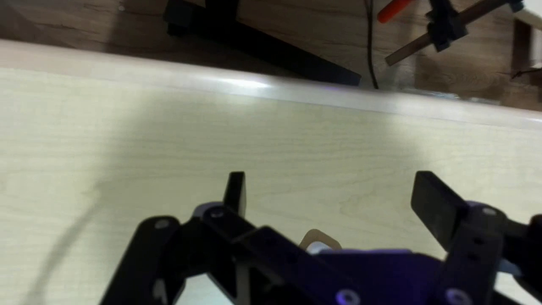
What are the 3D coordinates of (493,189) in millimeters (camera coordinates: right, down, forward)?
(251, 41, 354)

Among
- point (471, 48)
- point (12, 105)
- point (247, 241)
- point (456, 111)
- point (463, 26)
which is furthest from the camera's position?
point (471, 48)

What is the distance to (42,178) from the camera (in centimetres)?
27.4

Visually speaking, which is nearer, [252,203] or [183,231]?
[183,231]

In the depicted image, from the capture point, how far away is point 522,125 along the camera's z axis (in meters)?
0.36

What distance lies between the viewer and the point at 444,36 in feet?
1.43

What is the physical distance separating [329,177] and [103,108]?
226 millimetres

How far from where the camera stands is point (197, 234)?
4.41 inches

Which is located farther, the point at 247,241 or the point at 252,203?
the point at 252,203

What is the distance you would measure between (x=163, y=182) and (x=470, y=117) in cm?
33.6

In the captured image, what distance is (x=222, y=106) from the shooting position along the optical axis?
0.30 metres

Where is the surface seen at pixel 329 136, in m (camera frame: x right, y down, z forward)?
(0.059, -0.018, 0.321)

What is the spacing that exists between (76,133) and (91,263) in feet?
0.39

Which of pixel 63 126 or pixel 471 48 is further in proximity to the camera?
pixel 471 48

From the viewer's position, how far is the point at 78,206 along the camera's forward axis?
0.916ft

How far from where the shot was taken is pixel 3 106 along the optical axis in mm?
269

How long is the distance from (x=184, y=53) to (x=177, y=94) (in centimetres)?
86.6

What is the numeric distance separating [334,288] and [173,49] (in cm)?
113.2

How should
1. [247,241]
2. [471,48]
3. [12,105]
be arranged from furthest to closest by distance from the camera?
[471,48], [12,105], [247,241]

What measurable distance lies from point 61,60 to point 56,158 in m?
0.09

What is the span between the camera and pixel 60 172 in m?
0.28

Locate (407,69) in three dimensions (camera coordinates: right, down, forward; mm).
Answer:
(517, -325, 1197)

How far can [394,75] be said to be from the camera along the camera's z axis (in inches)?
46.77
